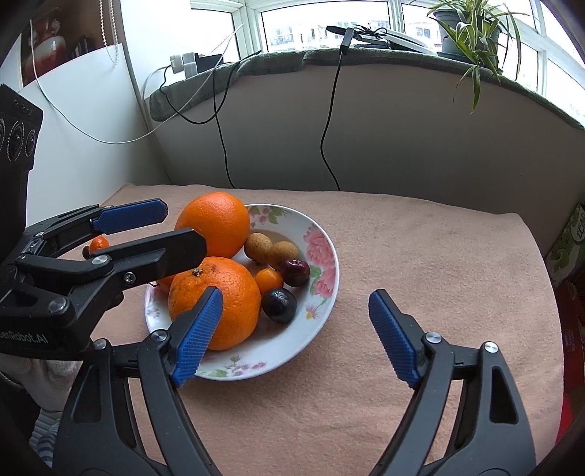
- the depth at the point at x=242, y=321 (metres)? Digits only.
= 0.137
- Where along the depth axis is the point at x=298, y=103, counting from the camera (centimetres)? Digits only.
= 34.5
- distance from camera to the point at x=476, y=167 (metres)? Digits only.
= 0.306
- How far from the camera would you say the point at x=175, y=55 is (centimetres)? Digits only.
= 34.9
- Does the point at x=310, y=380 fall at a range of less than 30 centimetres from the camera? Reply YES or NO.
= YES
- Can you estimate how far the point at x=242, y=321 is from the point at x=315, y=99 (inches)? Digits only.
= 13.8
